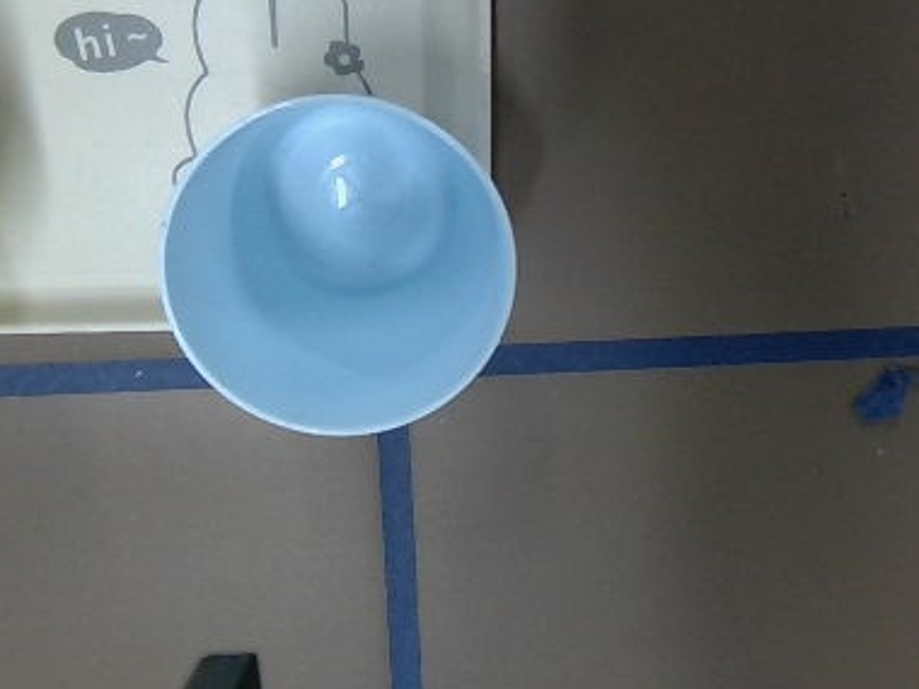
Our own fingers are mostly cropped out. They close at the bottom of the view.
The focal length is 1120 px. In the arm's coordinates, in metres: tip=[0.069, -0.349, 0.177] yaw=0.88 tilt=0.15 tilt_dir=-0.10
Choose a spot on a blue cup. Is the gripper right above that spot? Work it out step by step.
Blue cup: at (337, 242)
Where the gripper would land: (515, 318)
Error right in the picture ~ -0.052 m
Error up in the picture ~ 0.027 m
Picture right, in the arm's axes = (cos(yaw), sin(yaw)) = (cos(0.88), sin(0.88)) = (0.637, 0.771)
Picture up, in the arm's axes = (-sin(yaw), cos(yaw)) = (-0.771, 0.637)
Move = error right * picture right + error up * picture up = -0.052 * (0.637, 0.771) + 0.027 * (-0.771, 0.637) = (-0.054, -0.023) m
Target = tip + move = (0.069, -0.349) + (-0.054, -0.023) = (0.015, -0.372) m
Length of the move = sqrt((-0.054)**2 + (-0.023)**2) = 0.059 m
Lined up (within 0.02 m)? 0.059 >= 0.02, so no
